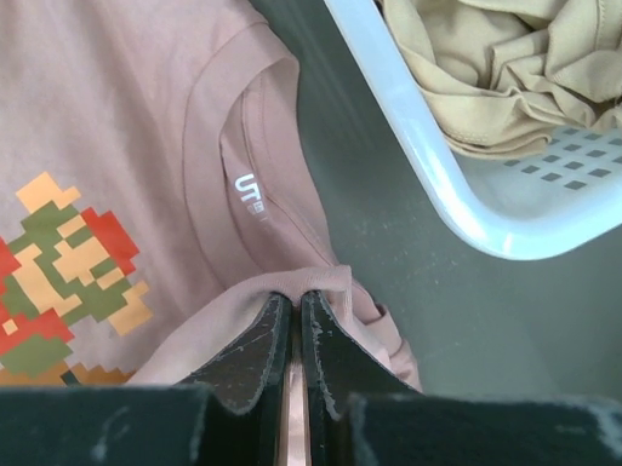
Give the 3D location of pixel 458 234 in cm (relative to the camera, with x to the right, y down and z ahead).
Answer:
(5.1, 0.0, 16.5)

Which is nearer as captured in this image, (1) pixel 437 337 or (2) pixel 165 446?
(2) pixel 165 446

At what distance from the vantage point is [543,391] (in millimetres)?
290

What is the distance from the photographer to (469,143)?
0.687 ft

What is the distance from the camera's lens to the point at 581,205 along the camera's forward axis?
0.549 feet

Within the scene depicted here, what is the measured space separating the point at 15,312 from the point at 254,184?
0.485 feet

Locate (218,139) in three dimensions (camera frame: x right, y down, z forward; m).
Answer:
(-0.048, -0.049, 0.247)

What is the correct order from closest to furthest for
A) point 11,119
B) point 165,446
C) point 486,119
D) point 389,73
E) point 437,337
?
1. point 165,446
2. point 389,73
3. point 486,119
4. point 11,119
5. point 437,337

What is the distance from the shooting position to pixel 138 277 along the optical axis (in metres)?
0.259

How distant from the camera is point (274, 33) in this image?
251mm

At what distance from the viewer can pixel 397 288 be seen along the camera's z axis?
0.899 ft

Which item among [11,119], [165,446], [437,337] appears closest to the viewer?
[165,446]

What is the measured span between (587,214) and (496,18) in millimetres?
101

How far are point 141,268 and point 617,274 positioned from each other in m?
0.279

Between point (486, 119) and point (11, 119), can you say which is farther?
point (11, 119)

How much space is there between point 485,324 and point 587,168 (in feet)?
0.412

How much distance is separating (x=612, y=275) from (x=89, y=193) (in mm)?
305

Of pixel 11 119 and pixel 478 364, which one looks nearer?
pixel 11 119

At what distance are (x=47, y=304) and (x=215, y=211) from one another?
0.104m

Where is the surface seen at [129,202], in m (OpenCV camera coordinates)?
(-0.097, -0.016, 0.253)

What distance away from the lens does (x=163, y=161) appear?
252mm

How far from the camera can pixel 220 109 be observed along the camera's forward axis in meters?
0.243

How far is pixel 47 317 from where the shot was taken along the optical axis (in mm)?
256
